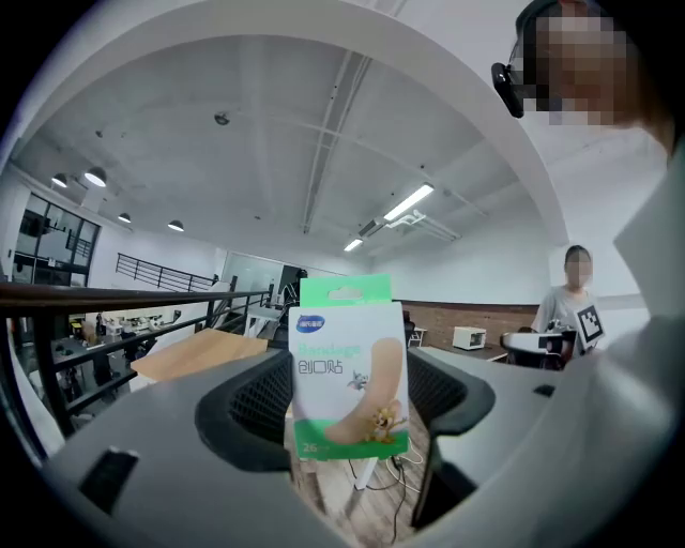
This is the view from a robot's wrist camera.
Question: Which is at less depth: the spot at (x=470, y=181) or the spot at (x=232, y=185)? Use a full sentence.
Answer: Weighing the spot at (x=470, y=181) against the spot at (x=232, y=185) for camera distance, the nearer is the spot at (x=470, y=181).

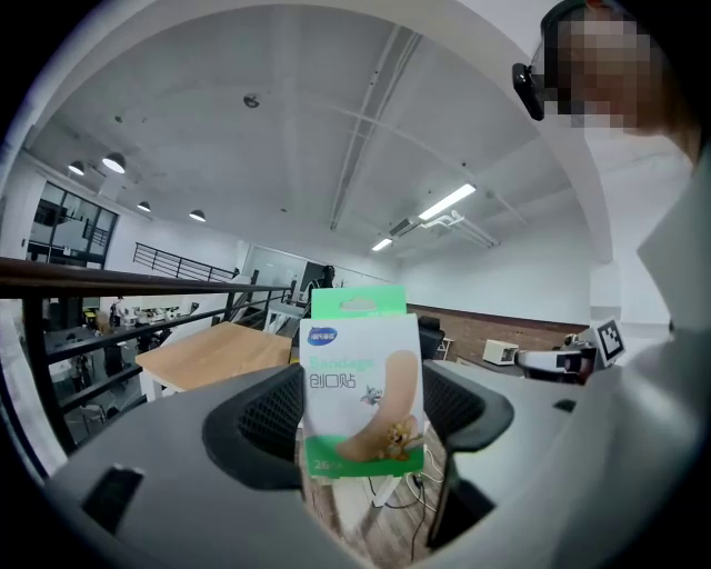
Question: Which is at less depth: the spot at (x=353, y=281) or the spot at (x=451, y=355)? Use a full sentence.
Answer: Weighing the spot at (x=353, y=281) against the spot at (x=451, y=355) for camera distance, the nearer is the spot at (x=451, y=355).

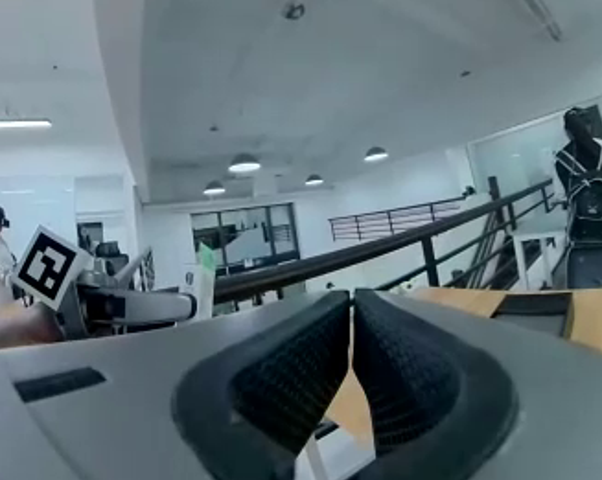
Question: Which is at less depth: the spot at (x=595, y=43) or the spot at (x=566, y=308)? Use a full sentence.
Answer: Weighing the spot at (x=595, y=43) against the spot at (x=566, y=308) for camera distance, the nearer is the spot at (x=566, y=308).

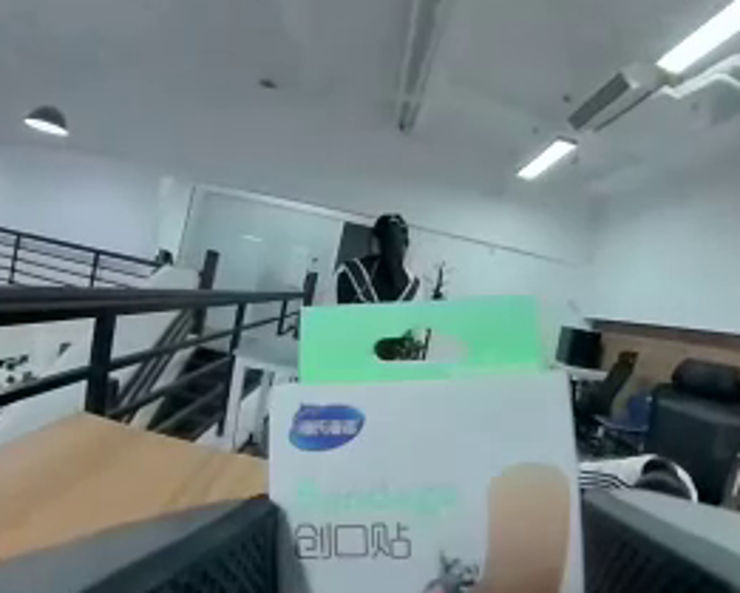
Question: Which is at less depth: the spot at (x=58, y=55) or the spot at (x=250, y=350)? Use a full sentence.
Answer: Weighing the spot at (x=58, y=55) against the spot at (x=250, y=350) for camera distance, the nearer is the spot at (x=250, y=350).

